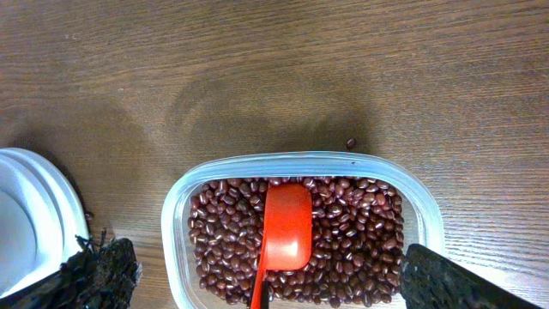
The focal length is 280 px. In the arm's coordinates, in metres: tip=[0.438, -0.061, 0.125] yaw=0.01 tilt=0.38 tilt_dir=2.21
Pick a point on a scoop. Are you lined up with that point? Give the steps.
Scoop: pixel (287, 225)
Spot straight below the gripper: (300, 198)
Error right in the picture ≈ -0.006 m
Error up in the picture ≈ -0.013 m
Picture right, in the arm's axes = (cos(yaw), sin(yaw)) = (cos(0.01), sin(0.01)) = (1.000, 0.010)
Picture up, in the arm's axes = (-sin(yaw), cos(yaw)) = (-0.010, 1.000)
Move = error right × picture right + error up × picture up = -0.006 × (1.000, 0.010) + (-0.013) × (-0.010, 1.000) = (-0.006, -0.013) m
Goal = tip + move = (0.438, -0.061) + (-0.006, -0.013) = (0.432, -0.074) m
Length of the move = √((-0.006)² + (-0.013)²) = 0.014 m
Lined up (within 0.02 m)? 0.014 < 0.02, so yes
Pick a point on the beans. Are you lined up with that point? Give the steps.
Beans: pixel (360, 240)
Spot straight below the gripper: (300, 198)
Error right in the picture ≈ 0.037 m
Error up in the picture ≈ -0.031 m
Picture right, in the arm's axes = (cos(yaw), sin(yaw)) = (cos(0.01), sin(0.01)) = (1.000, 0.010)
Picture up, in the arm's axes = (-sin(yaw), cos(yaw)) = (-0.010, 1.000)
Move = error right × picture right + error up × picture up = 0.037 × (1.000, 0.010) + (-0.031) × (-0.010, 1.000) = (0.037, -0.031) m
Goal = tip + move = (0.438, -0.061) + (0.037, -0.031) = (0.475, -0.092) m
Length of the move = √(0.037² + (-0.031)²) = 0.048 m
Lined up (within 0.02 m)? 0.048 ≥ 0.02, so no
